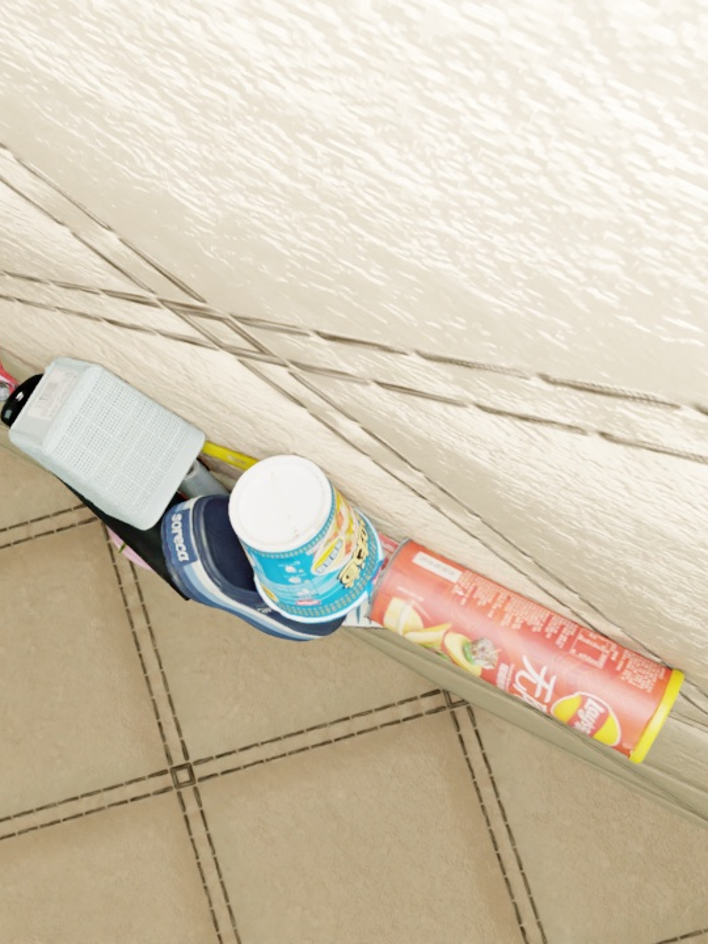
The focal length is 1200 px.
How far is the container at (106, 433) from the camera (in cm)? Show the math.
Opposite edges: (31, 393), (178, 488)
True size across the line of sight ≈ 13.5 cm
Size in pixels = √((178 − 31)² + (488 − 393)²) = 175 px
Depth = focal length × true size ÷ size in pixels = 1200 × 13.5 ÷ 175 = 92.6 cm
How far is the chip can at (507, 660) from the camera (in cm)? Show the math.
Opposite edges: (376, 577), (666, 720)
True size across the line of sight ≈ 23.2 cm
Size in pixels = √((666 − 376)² + (720 − 577)²) = 323 px
Depth = focal length × true size ÷ size in pixels = 1200 × 23.2 ÷ 323 = 86.2 cm
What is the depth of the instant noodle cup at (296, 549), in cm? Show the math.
Opposite edges: (241, 474), (363, 604)
True size across the line of sight ≈ 12.4 cm
Size in pixels = √((363 − 241)² + (604 − 474)²) = 178 px
Depth = focal length × true size ÷ size in pixels = 1200 × 12.4 ÷ 178 = 83.6 cm
